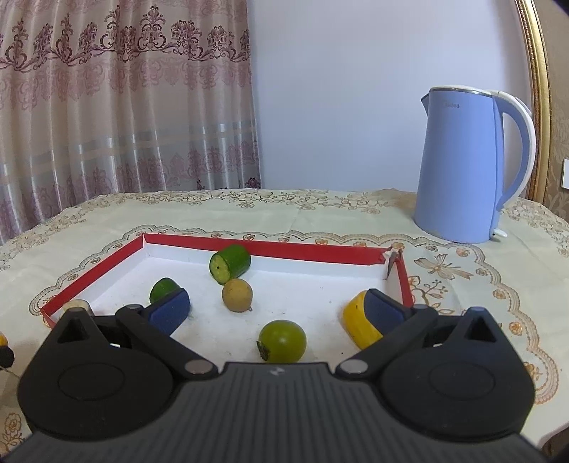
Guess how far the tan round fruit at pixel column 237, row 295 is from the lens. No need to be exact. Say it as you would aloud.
two hundred twenty-three millimetres
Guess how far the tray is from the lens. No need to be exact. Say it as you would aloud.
two hundred ninety millimetres
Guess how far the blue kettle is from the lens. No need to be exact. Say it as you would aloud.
three hundred two millimetres
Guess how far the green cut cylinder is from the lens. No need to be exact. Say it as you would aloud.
two hundred sixty-six millimetres
